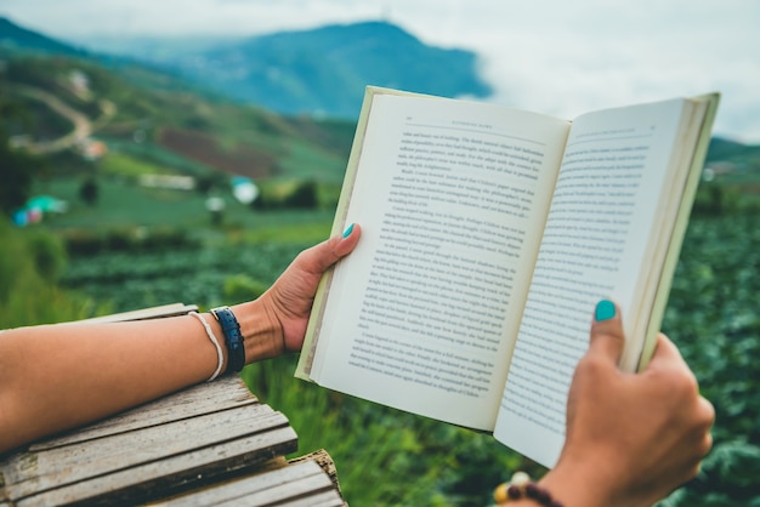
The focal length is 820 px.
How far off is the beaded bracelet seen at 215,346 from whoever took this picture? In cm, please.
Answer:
55.7cm
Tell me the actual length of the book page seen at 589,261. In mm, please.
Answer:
218mm
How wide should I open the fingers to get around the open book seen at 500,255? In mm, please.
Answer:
258mm
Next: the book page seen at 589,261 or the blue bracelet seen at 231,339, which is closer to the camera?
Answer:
The book page
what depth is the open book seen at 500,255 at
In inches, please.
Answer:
21.3in
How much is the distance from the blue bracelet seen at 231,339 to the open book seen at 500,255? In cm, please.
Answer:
19.4cm
